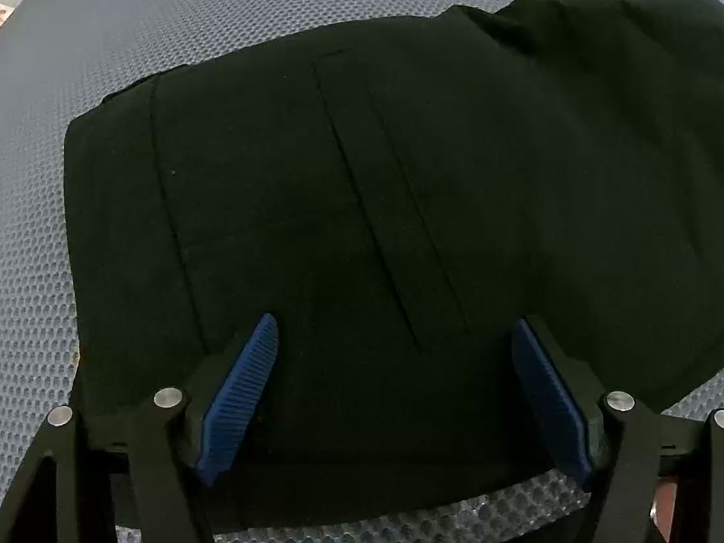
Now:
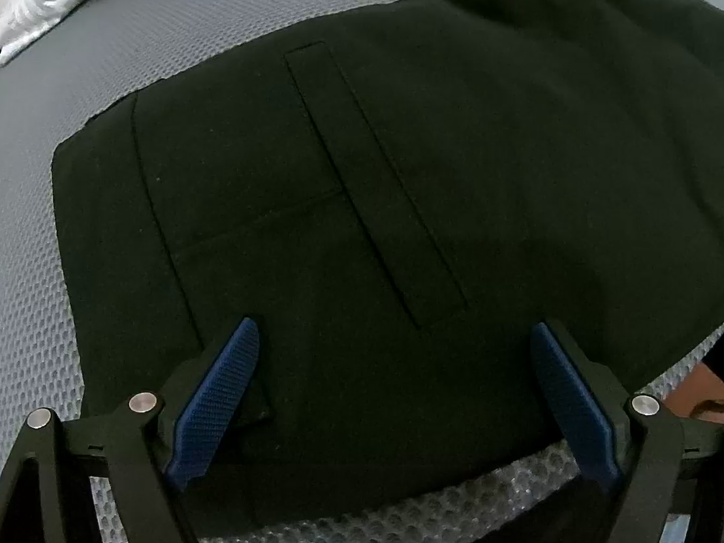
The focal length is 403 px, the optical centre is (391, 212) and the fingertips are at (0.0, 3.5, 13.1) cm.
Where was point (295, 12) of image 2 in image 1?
[353, 8]
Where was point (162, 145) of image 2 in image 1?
[180, 137]
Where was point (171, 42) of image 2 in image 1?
[224, 14]
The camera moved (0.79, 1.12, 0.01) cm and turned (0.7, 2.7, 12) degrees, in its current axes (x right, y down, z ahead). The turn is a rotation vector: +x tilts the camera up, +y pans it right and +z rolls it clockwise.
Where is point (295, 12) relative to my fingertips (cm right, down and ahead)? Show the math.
In image 1: (353, 8)
Lens distortion: too large to triangulate
Depth ≈ 23.8 cm
Right of the camera ≈ -6.4 cm
Down from the camera ≈ -13.3 cm
Offset = (right, down, depth) − fingertips = (-6.4, -13.3, 23.8) − (0.0, 3.5, 13.1) = (-6.4, -16.8, 10.7) cm
Would closing now pinch that exact spot? no
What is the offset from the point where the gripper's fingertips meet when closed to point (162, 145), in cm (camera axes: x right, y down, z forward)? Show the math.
In image 1: (180, 137)
Lens distortion: too large to triangulate
Depth ≈ 13.6 cm
Right of the camera ≈ -8.9 cm
Down from the camera ≈ -2.6 cm
Offset = (right, down, depth) − fingertips = (-8.9, -2.6, 13.6) − (0.0, 3.5, 13.1) = (-8.9, -6.1, 0.5) cm
Would closing now pinch that exact spot? no
